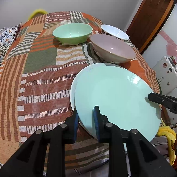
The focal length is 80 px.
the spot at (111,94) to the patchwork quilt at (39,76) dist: 0.181 m
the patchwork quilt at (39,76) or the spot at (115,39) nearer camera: the patchwork quilt at (39,76)
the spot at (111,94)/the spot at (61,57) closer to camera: the spot at (111,94)
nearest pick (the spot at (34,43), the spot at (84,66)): the spot at (84,66)
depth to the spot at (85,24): 0.269 m
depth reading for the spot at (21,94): 0.160 m
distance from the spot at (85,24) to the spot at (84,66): 0.211 m
